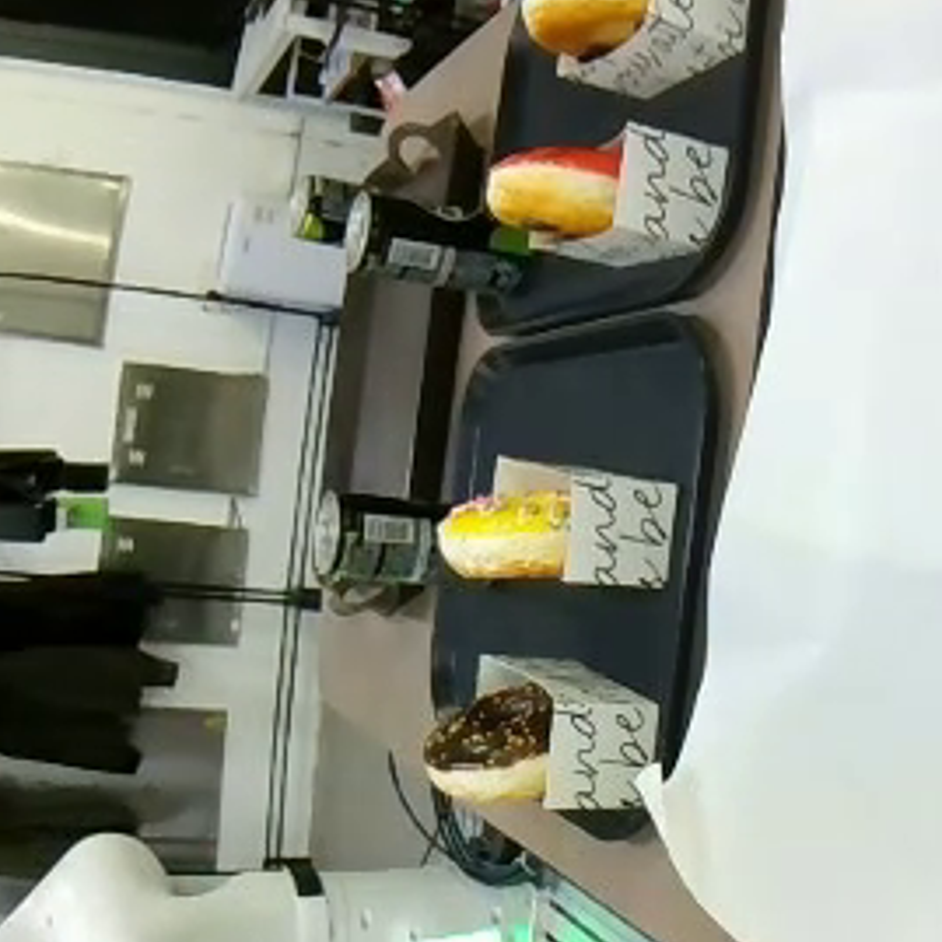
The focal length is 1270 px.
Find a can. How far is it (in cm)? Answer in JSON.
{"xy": [397, 239], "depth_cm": 74.7}
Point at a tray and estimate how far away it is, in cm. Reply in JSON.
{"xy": [618, 397], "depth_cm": 67.3}
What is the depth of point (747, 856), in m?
0.457
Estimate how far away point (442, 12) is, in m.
2.824
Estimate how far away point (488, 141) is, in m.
0.898
